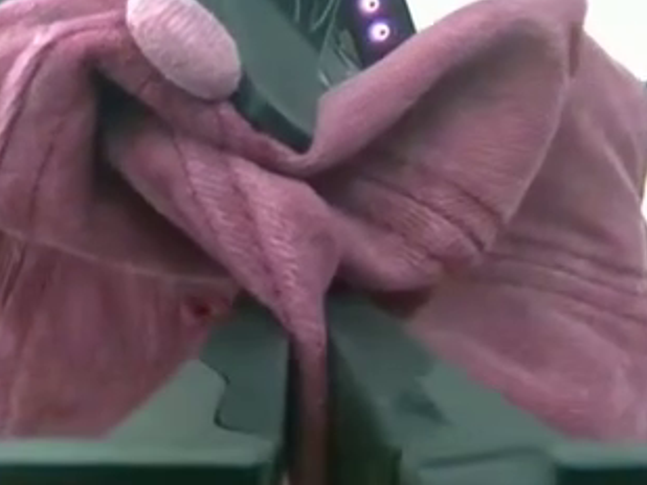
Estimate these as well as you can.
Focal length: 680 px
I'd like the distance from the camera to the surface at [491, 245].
113 millimetres.
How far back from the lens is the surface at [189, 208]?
97 millimetres.
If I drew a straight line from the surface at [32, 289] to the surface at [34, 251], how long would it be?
7 millimetres.
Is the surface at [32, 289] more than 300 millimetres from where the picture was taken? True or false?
False.
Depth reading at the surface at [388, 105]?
104 millimetres.
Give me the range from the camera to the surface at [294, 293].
92 millimetres.
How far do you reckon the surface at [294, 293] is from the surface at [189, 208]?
20 millimetres.
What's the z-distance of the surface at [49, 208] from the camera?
99 millimetres.
